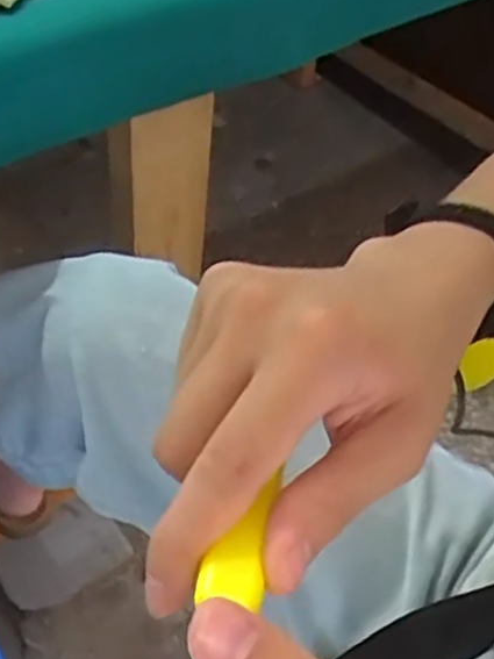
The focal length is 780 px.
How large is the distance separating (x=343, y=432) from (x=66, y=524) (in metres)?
0.882

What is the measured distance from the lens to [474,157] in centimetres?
144.8

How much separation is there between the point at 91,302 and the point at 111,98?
144 mm

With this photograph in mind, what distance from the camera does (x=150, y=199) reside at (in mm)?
735

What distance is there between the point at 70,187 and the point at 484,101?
0.683 meters

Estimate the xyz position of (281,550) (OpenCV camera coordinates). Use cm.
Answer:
(0.8, 5.4, 18.9)

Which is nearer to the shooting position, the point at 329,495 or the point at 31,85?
the point at 329,495

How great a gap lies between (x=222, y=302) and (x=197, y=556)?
7.5 cm

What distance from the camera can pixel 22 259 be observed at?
52.36 inches

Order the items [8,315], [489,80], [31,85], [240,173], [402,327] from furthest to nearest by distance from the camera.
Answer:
[240,173] → [489,80] → [8,315] → [31,85] → [402,327]

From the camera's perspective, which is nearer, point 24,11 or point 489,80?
point 24,11

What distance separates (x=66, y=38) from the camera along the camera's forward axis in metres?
0.507

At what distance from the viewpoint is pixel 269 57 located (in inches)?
23.92

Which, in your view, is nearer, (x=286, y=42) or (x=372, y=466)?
(x=372, y=466)

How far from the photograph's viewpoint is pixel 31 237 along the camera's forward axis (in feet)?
4.294

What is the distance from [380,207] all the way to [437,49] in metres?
0.374

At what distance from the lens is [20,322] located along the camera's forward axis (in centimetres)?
56.5

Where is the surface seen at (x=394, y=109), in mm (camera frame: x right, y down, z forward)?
(249, -371, 1333)

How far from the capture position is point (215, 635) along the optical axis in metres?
0.165

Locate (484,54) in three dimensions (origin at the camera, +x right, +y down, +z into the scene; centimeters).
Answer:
(35.7, -41.5, 119.4)

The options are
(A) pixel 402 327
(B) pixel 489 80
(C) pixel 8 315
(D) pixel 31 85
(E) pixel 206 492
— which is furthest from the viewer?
(B) pixel 489 80

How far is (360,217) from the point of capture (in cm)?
144.4

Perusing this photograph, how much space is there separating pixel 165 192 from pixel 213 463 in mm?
573
